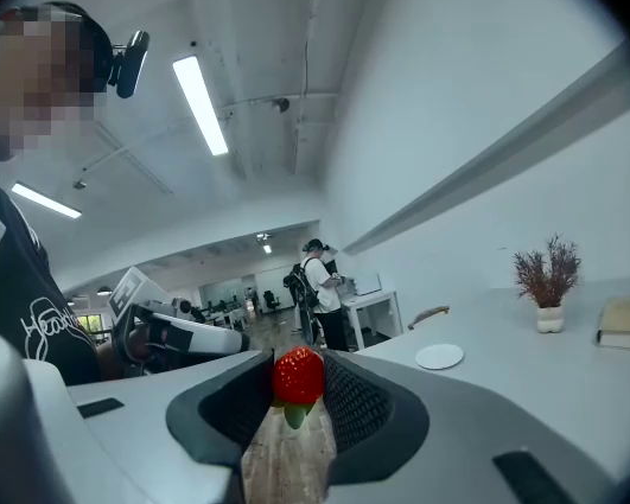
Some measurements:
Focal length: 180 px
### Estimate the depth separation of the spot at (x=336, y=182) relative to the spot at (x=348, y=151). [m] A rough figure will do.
0.6 m

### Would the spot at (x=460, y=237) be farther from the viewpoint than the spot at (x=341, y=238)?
No

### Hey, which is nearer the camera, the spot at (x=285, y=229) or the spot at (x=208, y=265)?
The spot at (x=285, y=229)

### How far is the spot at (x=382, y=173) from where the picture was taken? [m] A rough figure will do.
1.5 m

